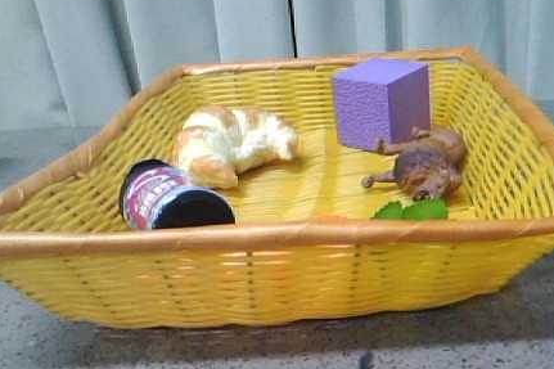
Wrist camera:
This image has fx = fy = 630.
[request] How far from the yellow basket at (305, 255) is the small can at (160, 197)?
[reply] 12.4 cm
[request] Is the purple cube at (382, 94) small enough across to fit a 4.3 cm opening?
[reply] no
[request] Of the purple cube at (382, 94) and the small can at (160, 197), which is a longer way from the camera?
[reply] the purple cube
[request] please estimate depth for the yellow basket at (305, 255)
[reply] 26.0 cm
